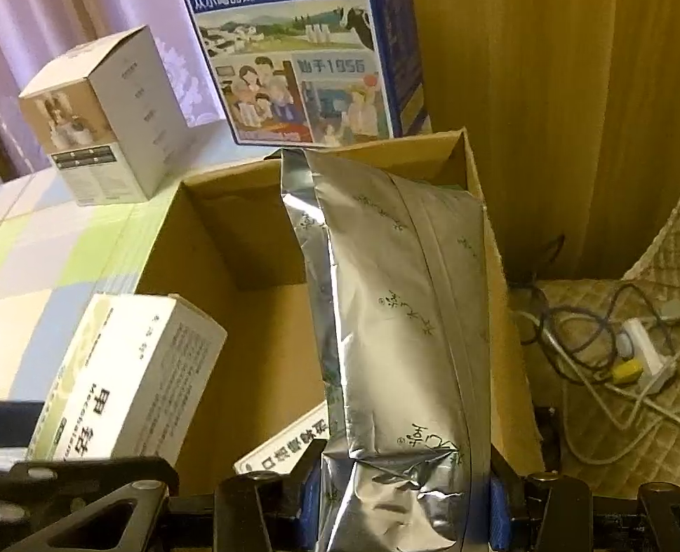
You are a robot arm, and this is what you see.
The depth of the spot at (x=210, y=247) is 40.7 cm.
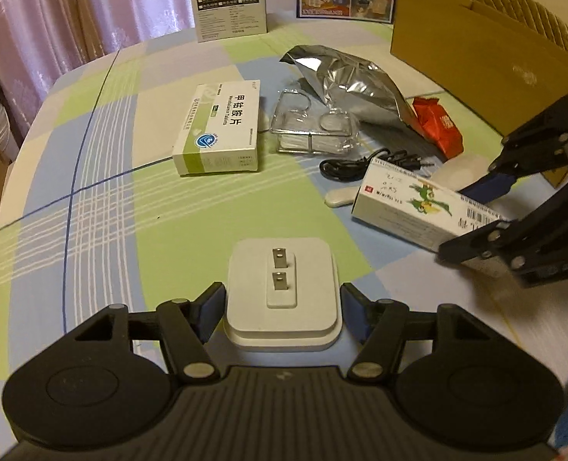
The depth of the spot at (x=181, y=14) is 100.8 cm.
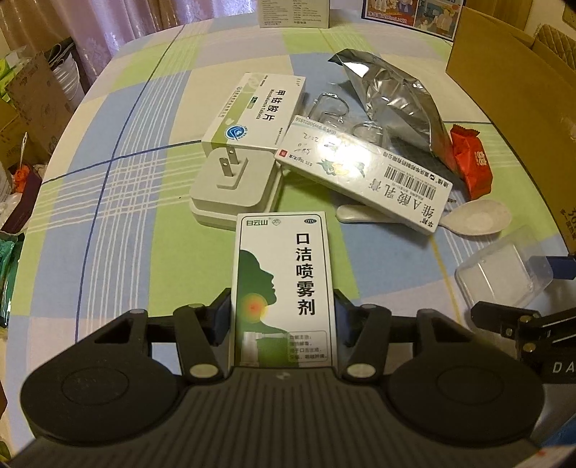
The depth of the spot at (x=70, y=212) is 21.5 cm.
